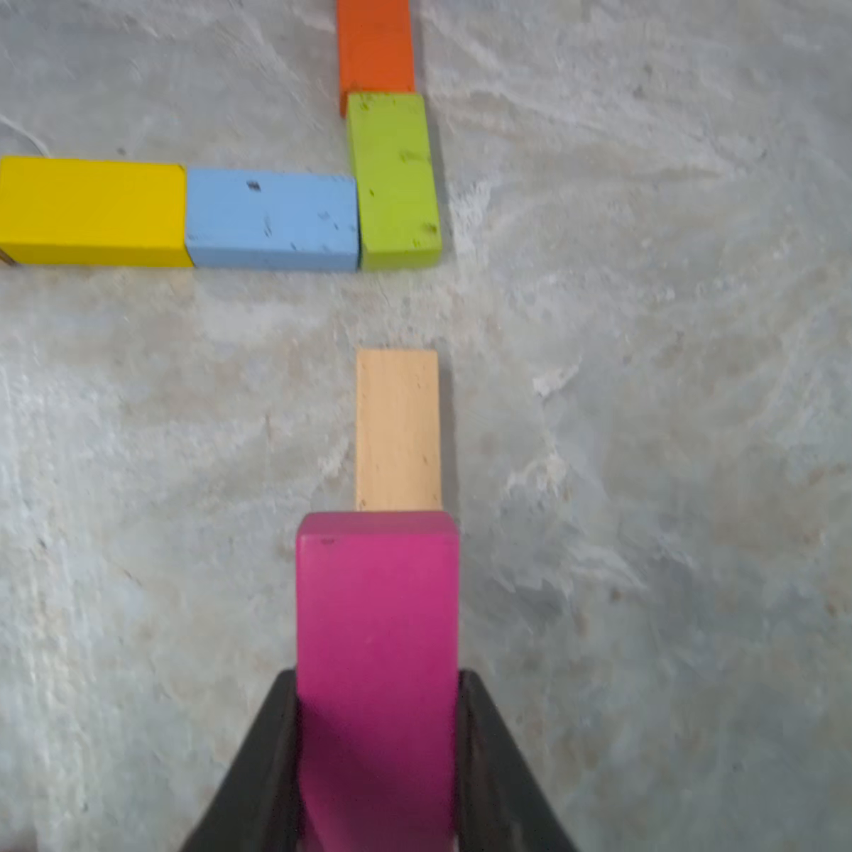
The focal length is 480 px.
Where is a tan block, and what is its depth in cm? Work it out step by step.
Location: (397, 428)
Edges: (356, 429), (441, 429)
Span in pixels = 441 - 356 = 85 px
True span: about 3.0 cm
Distance = focal length * true span / span in pixels = 480 * 3.0 / 85 = 16.9 cm
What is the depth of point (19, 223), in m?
0.159
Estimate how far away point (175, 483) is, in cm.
16.9
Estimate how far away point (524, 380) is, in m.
0.195
